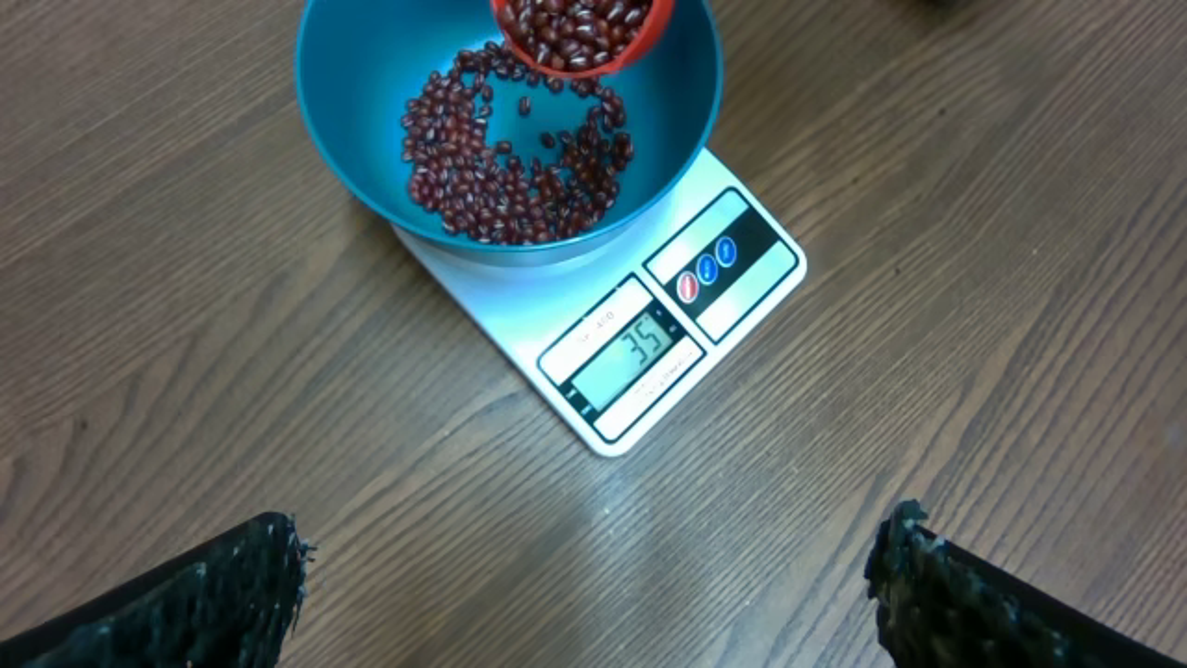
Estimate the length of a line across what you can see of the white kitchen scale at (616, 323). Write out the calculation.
Actual size ~ 15.2 cm
Edge pixels: (503, 350), (715, 156)
Apparent size = sqrt((715 - 503)**2 + (350 - 156)**2) = 287 px
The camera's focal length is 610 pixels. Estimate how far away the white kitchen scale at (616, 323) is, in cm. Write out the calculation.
Depth = focal length * actual size / apparent size = 610 * 15.2 / 287 = 32.3 cm
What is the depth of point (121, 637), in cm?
6.2
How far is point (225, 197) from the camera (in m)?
0.321
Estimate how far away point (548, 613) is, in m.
0.282
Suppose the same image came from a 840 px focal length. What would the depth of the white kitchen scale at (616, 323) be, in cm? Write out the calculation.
Depth = focal length * actual size / apparent size = 840 * 15.2 / 287 = 44.5 cm
